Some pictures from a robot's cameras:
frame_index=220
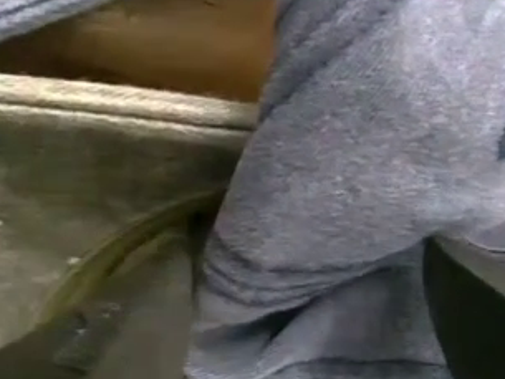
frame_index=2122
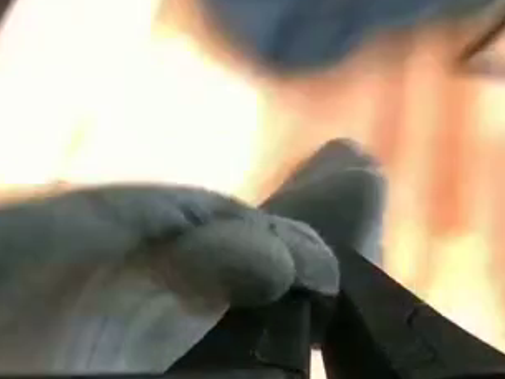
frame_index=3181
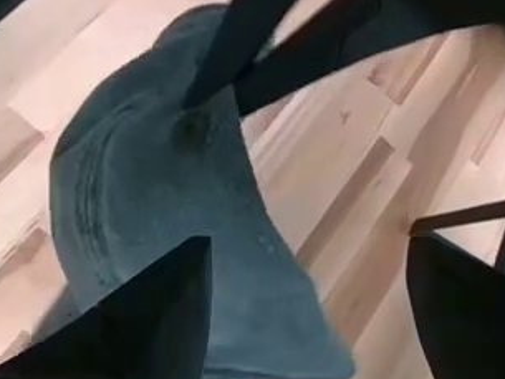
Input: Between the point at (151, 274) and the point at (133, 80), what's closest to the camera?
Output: point at (151, 274)
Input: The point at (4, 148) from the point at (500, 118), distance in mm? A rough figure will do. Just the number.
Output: 482
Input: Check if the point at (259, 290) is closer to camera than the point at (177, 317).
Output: No.
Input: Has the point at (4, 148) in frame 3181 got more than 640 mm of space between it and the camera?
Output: No.
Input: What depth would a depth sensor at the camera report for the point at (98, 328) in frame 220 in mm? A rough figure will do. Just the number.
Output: 68
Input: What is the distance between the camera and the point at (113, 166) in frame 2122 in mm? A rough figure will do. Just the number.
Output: 402
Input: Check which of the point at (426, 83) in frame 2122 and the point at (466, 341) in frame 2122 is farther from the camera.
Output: point at (426, 83) in frame 2122
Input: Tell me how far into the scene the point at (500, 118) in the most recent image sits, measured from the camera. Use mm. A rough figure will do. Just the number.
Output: 560
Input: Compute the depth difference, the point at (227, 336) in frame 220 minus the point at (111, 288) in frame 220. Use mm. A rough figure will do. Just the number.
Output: 28
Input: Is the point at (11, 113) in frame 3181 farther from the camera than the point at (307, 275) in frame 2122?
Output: Yes.
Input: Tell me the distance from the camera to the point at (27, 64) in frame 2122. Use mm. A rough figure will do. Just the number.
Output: 418
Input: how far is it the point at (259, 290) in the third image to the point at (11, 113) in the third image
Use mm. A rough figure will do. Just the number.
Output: 366
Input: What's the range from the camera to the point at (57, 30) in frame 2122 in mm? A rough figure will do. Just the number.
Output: 434
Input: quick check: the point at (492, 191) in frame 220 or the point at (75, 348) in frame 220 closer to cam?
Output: point at (75, 348) in frame 220
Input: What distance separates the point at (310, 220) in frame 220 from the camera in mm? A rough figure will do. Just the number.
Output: 89
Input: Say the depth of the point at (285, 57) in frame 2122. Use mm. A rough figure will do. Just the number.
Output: 429
